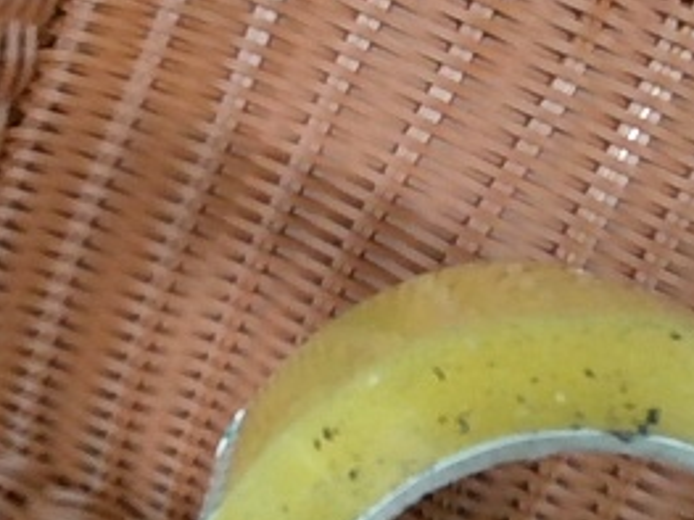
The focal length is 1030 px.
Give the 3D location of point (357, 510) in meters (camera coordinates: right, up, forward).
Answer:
(0.001, -0.032, 0.128)

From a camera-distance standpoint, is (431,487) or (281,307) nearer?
(431,487)

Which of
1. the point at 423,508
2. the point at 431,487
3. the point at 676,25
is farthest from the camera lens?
the point at 423,508

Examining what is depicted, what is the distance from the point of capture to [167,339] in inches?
10.03

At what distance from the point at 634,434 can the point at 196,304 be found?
147mm

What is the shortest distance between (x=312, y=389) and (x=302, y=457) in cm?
1.1

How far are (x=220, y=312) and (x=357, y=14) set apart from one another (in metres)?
0.08

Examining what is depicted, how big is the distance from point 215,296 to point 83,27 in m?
0.07

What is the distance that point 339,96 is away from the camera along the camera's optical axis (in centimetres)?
24.4

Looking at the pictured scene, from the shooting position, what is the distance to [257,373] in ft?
0.83

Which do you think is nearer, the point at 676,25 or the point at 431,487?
the point at 431,487

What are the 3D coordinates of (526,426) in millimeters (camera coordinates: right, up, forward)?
(22, -20, 126)

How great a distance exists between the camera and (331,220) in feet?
0.82

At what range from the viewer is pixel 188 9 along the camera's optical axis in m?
0.24

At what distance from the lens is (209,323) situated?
0.25m

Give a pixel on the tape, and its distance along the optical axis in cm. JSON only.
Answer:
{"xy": [581, 415], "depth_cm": 12.6}

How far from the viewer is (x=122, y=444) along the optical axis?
26.0 centimetres

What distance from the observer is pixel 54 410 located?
259 mm
